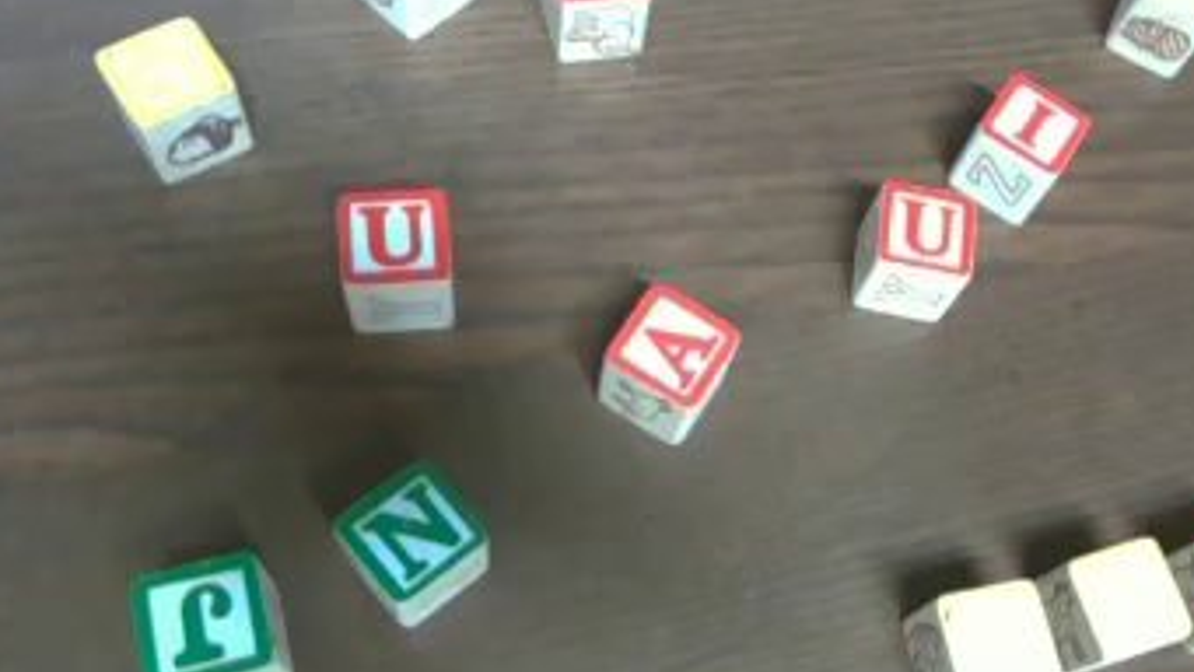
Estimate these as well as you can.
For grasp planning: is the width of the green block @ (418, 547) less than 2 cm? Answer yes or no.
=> no
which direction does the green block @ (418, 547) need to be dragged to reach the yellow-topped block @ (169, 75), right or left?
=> left
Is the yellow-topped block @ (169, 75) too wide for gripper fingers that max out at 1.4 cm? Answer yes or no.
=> yes
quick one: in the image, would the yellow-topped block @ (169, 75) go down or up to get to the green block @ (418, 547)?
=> down
